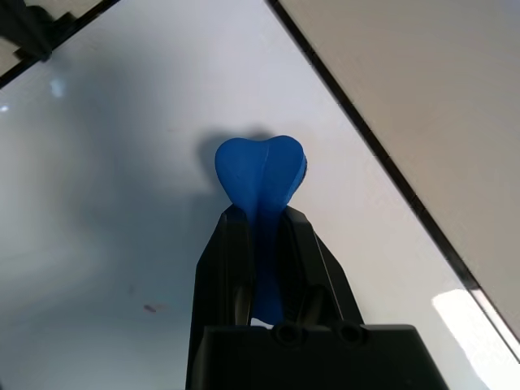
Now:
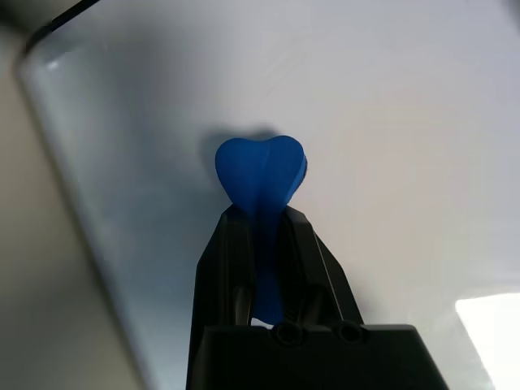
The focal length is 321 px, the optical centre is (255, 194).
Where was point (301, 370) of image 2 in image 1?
on the gripper
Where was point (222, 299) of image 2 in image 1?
on the gripper
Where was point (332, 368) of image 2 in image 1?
on the gripper
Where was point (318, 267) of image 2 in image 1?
on the gripper
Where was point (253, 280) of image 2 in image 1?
on the gripper
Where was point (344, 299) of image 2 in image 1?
on the gripper
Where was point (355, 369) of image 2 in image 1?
on the gripper
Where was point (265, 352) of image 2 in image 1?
on the gripper
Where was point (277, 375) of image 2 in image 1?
on the gripper
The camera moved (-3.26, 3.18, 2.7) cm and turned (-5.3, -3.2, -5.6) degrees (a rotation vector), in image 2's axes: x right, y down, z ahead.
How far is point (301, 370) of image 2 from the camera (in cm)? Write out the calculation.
Match in image 1: it moves with the camera, so can't triangulate
Depth by eye ~ 5.8 cm
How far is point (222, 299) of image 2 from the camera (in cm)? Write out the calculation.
Match in image 1: it moves with the camera, so can't triangulate
Depth by eye ~ 7.8 cm
